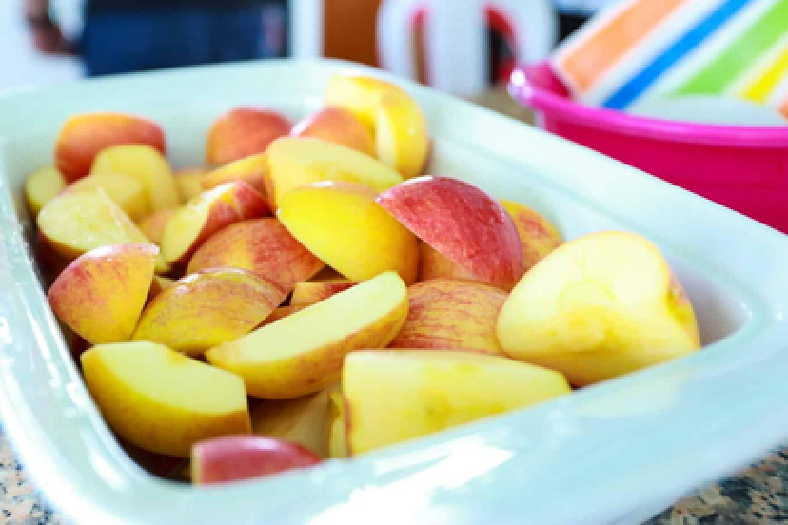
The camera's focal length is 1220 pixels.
Question: Compute the depth of the chair backrest in camera coordinates. Reply in plain English.
Answer: It's 2.78 metres away.

